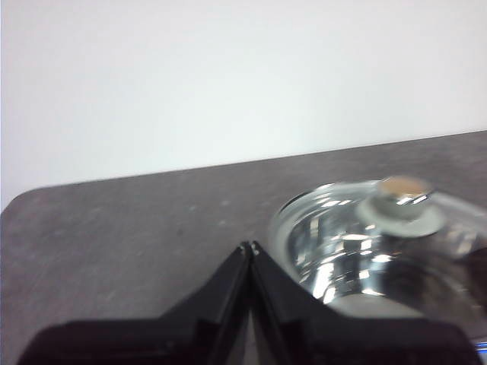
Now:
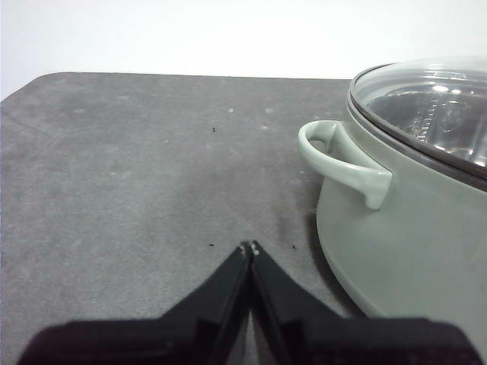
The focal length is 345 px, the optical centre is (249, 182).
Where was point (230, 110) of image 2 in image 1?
[192, 208]
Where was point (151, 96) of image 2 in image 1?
[121, 203]
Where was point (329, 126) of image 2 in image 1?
hidden
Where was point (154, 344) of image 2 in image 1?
on the gripper
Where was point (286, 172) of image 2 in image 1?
hidden
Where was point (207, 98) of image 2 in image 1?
[170, 197]
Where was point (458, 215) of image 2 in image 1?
hidden
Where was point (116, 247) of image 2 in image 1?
out of view
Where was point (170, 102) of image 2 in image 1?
[139, 207]
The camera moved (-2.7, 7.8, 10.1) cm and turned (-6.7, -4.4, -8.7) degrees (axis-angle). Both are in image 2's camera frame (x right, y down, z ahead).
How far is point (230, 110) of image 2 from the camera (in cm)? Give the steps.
In image 1: (192, 208)
Lens distortion: small
Without the rotation = (192, 208) rotated by (6.7, 4.4, 8.7) degrees = (219, 161)
Disparity in y = 161 - 110 = 51 px
Pixels from centre = 161 - 182 = -21 px
Depth = (focal length * move down - pixels from centre * move ahead) / disparity = (345 * 7.8 - (-21) * 10.1) / 51 = (2691 - (-212.1)) / 51 = 2903.1 / 51 = 56.9 cm
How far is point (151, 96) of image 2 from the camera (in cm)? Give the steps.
In image 1: (121, 203)
Lens distortion: small
Without the rotation = (121, 203) rotated by (6.7, 4.4, 8.7) degrees = (151, 146)
Disparity in y = 146 - 96 = 50 px
Pixels from centre = 146 - 182 = -36 px
Depth = (focal length * move down - pixels from centre * move ahead) / disparity = (345 * 7.8 - (-36) * 10.1) / 50 = (2691 - (-363.6)) / 50 = 3054.6 / 50 = 61.1 cm
